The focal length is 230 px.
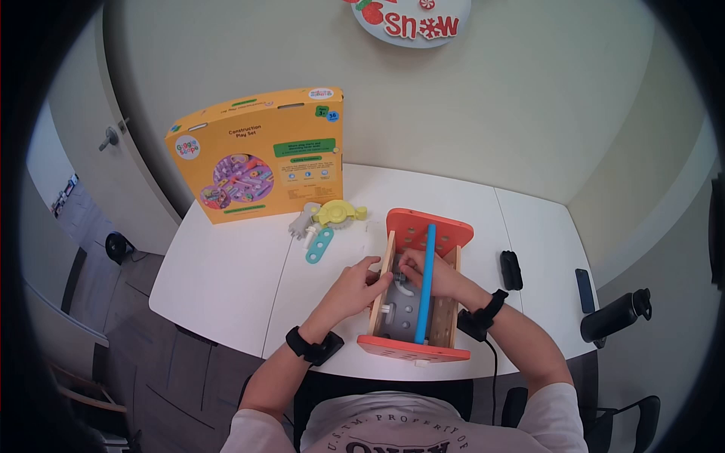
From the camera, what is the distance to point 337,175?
0.54 meters

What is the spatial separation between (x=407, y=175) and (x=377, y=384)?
56.0 centimetres

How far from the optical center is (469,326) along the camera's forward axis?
35.8cm

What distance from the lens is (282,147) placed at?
44.1cm

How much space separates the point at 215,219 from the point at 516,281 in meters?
0.84

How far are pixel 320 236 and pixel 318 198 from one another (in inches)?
3.87

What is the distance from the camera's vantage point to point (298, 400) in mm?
481

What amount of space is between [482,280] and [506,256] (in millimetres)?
105

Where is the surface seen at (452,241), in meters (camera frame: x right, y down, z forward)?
(0.161, 0.021, 0.453)

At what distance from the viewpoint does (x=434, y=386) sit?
475 mm

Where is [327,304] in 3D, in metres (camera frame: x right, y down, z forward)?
(-0.072, 0.115, 0.348)

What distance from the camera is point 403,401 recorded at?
0.40 m

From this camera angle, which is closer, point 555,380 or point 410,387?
point 555,380

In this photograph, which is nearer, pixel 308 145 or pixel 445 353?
pixel 445 353

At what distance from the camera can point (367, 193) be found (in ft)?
2.12

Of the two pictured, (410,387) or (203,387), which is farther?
(203,387)

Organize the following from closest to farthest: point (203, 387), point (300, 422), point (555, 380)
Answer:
point (555, 380)
point (300, 422)
point (203, 387)

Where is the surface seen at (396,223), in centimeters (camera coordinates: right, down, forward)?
(4.5, -1.6, 45.8)

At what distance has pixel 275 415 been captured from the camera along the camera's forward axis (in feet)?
0.89

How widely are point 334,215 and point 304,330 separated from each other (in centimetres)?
30.7

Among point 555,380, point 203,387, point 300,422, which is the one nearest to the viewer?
point 555,380

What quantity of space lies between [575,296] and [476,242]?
17.44 inches

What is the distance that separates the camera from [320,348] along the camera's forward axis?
34.3 cm
